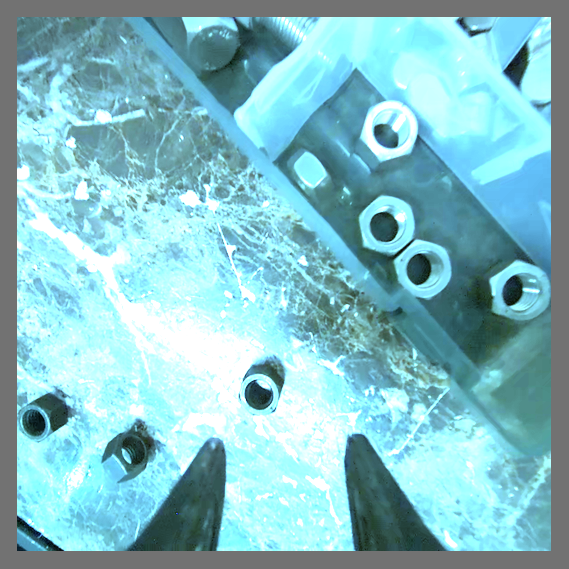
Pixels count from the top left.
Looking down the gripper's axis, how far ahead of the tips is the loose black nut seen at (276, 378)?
Roughly 5.5 centimeters.
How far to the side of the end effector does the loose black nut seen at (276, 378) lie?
0.4 centimeters to the left.
